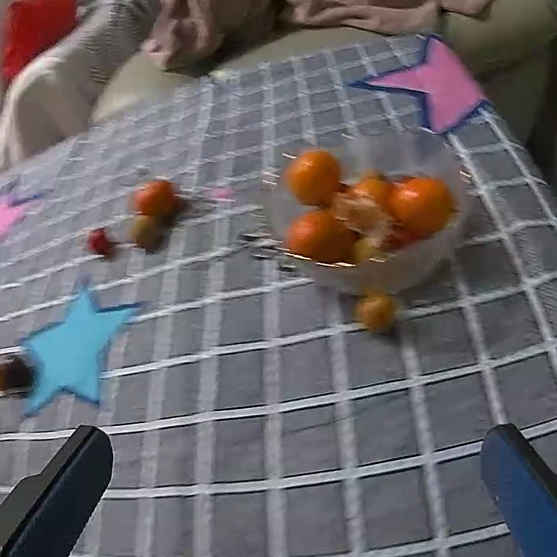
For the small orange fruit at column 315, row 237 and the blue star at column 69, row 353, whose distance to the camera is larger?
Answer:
the blue star
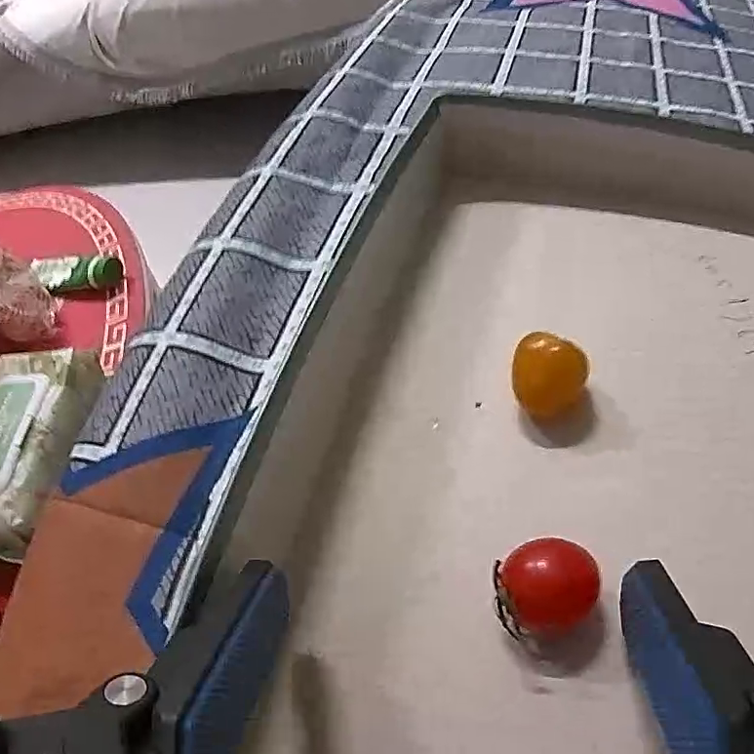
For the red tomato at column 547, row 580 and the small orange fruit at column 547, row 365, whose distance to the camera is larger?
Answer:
the small orange fruit
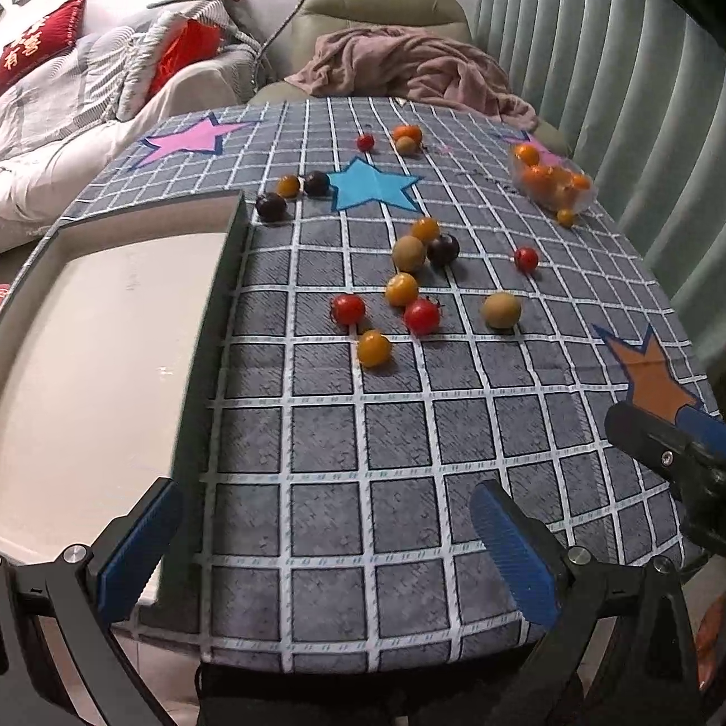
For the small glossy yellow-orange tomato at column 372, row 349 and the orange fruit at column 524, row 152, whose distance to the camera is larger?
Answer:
the orange fruit
